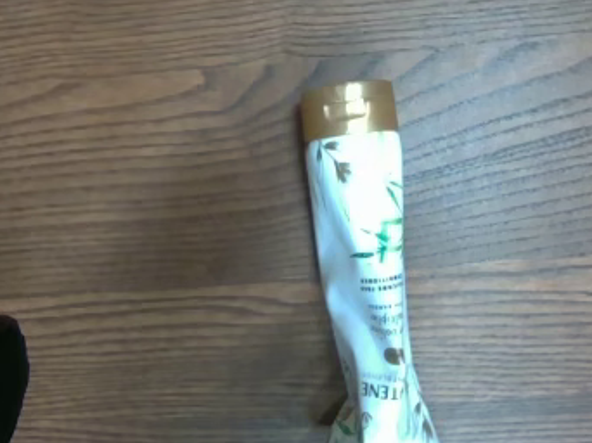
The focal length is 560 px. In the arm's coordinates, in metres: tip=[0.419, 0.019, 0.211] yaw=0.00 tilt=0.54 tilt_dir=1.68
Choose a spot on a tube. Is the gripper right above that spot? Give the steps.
Tube: at (383, 428)
Going straight down, the gripper lands at: (332, 252)
Error right in the image ≈ 0.024 m
Error up in the image ≈ -0.077 m
Image right, in the arm's axes = (cos(yaw), sin(yaw)) = (cos(0.00), sin(0.00)) = (1.000, 0.000)
Image up, in the arm's axes = (-sin(yaw), cos(yaw)) = (0.000, 1.000)
Move = error right * image right + error up * image up = 0.024 * (1.000, 0.000) + (-0.077) * (0.000, 1.000) = (0.024, -0.077) m
Goal = tip + move = (0.419, 0.019) + (0.024, -0.077) = (0.443, -0.058) m
Length of the move = sqrt(0.024^2 + (-0.077)^2) = 0.081 m
Lined up (within 0.02 m)? 0.081 >= 0.02, so no
